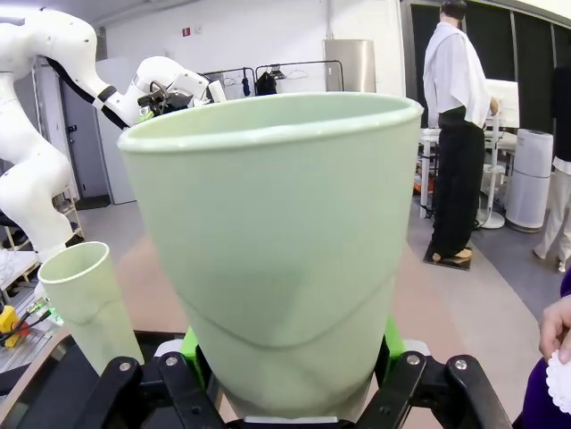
point (518, 378) distance from lens (cm):
107
point-to-point distance point (518, 378)–point (427, 135) (cm):
206
distance between point (326, 179) and point (135, 16) (cm):
478
depth excess of point (434, 16) over point (326, 179) (cm):
329
point (348, 61)/point (427, 135) closer to camera:
point (427, 135)
more distant: point (535, 262) or point (135, 16):
point (135, 16)
straight-line distance point (535, 262) to point (348, 61) (cm):
290
